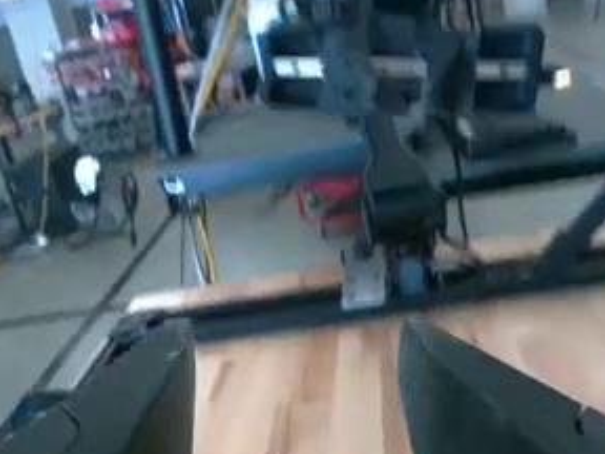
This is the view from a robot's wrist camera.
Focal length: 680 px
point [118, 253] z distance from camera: 4.18 m
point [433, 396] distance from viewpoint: 0.09 m
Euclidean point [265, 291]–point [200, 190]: 0.40 m
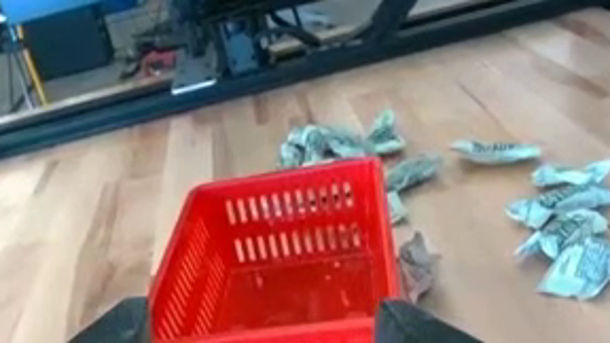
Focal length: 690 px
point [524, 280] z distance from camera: 0.41 m
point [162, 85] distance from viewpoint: 0.85 m
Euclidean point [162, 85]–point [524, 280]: 0.56 m
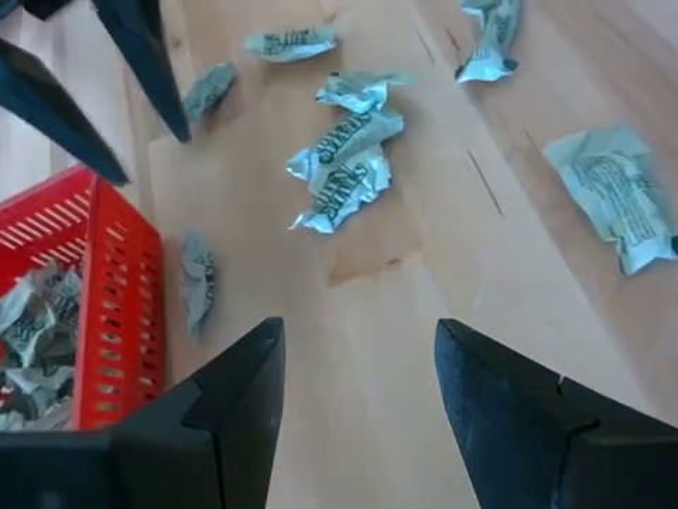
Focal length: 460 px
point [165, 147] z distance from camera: 0.28 m
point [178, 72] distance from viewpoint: 0.30 m
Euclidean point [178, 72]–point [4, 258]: 0.15 m
